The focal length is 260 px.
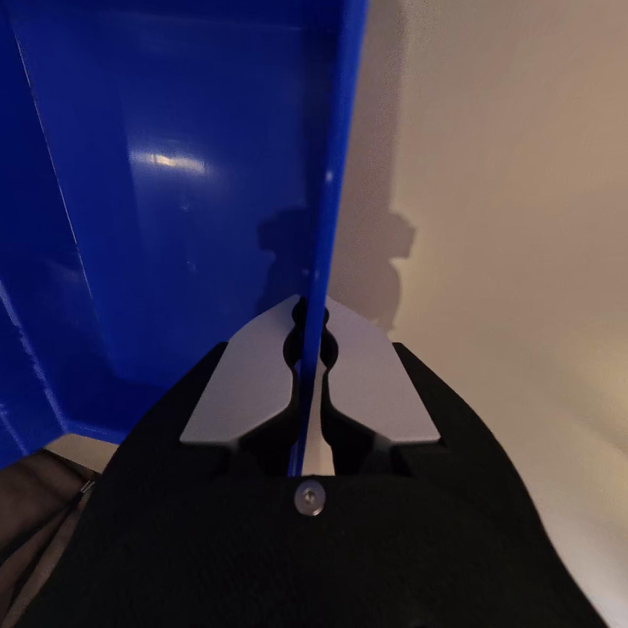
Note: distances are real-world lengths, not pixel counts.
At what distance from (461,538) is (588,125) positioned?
0.185m

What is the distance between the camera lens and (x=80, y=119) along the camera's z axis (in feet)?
0.521

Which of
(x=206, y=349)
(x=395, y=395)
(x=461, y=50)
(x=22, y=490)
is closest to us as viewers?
(x=395, y=395)

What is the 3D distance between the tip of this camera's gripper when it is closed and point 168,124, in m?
0.133

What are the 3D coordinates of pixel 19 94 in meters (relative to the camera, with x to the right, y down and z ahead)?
(-0.171, -0.127, 0.153)

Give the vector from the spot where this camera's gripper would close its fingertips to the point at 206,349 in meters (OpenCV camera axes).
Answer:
(-0.088, 0.035, 0.073)

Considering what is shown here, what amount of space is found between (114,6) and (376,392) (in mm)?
221

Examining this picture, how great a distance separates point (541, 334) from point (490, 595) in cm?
18.2

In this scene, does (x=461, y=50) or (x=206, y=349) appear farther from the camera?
(x=206, y=349)

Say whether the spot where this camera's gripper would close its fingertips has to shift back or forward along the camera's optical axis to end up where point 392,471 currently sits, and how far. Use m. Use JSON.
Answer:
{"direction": "back", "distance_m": 0.085}

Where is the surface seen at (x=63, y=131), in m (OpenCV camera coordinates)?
(-0.155, -0.113, 0.163)

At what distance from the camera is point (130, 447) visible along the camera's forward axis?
63 mm

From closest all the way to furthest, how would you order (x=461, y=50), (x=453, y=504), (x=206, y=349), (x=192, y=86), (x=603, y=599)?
(x=453, y=504)
(x=461, y=50)
(x=192, y=86)
(x=206, y=349)
(x=603, y=599)

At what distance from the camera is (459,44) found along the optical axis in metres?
0.121

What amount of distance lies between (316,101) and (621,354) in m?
0.240

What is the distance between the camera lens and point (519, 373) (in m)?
0.186

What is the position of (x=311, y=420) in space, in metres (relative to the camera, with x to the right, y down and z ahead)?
(-0.002, 0.097, 0.239)

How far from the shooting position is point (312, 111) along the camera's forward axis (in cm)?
13.7

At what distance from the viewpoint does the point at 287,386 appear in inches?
3.11

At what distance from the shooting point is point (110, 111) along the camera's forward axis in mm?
154

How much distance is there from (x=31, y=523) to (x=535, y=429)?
0.600m

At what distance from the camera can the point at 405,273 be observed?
17.0cm

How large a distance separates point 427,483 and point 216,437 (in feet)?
0.161

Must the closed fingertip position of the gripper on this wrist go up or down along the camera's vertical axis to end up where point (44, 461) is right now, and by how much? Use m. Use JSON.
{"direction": "down", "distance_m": 0.214}

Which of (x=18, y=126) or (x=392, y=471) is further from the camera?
(x=18, y=126)

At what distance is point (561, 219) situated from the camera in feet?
0.471
